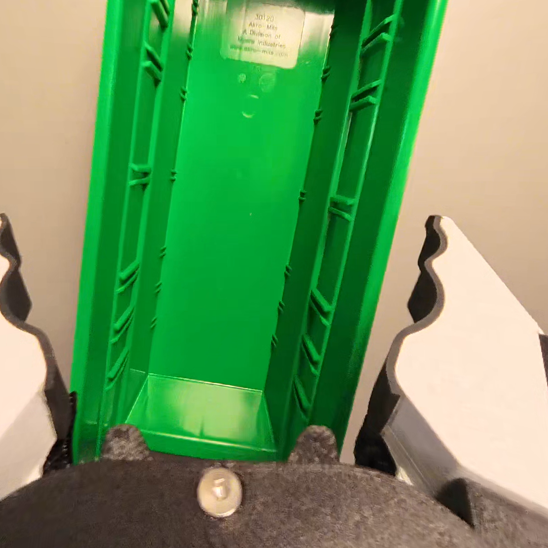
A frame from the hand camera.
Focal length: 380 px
Seen from the camera, which is farther off, the point at <19, 241> or the point at <386, 143>?
point at <19, 241>
how far apart the point at <278, 389> and the point at <386, 143>
Report lengths in inches. No need to be exact. Number only.
5
In this picture, how far from the camera is the point at <311, 220> (inches)? No need to be exact. Number only.
7
I'd like to know which is nearer the camera: the point at <480, 342> or the point at <238, 199>.
point at <480, 342>
Say the depth of the point at <215, 212>. Report lengths in inches. No need to be exact. Number only.
7
distance camera the point at <278, 389>
Report lengths in inches. No need to be exact. Number only.
8
